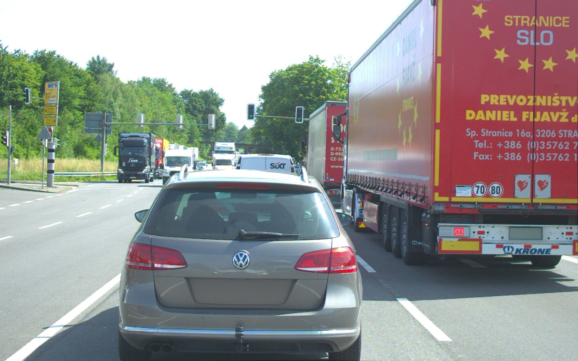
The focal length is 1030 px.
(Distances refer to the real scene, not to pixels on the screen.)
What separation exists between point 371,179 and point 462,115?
31.0 ft

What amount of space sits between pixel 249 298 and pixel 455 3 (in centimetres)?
708

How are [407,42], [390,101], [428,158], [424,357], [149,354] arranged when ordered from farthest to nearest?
[390,101] > [407,42] > [428,158] > [424,357] > [149,354]

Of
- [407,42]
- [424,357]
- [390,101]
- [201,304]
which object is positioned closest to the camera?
[201,304]

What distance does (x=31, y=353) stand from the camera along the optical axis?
8.21 metres

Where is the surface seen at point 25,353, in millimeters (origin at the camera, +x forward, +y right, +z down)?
(8283, -2103, 1412)

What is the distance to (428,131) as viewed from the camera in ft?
45.8

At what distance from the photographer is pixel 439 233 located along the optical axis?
520 inches

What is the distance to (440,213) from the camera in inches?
513

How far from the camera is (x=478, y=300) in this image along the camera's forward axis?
12.0m

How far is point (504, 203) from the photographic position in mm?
12895

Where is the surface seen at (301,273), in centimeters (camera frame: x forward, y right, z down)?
(665, 9, 62)

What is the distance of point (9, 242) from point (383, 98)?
786 centimetres

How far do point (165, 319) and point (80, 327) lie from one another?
309 cm

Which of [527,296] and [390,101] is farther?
[390,101]

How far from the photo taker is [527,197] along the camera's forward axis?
12848mm

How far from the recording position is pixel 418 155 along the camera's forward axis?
15.1 meters

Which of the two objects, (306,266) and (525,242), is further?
(525,242)

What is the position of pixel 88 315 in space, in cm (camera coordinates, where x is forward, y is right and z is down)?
(1019, -196, 136)

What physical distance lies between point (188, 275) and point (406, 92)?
10605 millimetres

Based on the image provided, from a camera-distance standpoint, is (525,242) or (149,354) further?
(525,242)

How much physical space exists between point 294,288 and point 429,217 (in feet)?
29.3

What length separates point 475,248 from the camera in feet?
42.8
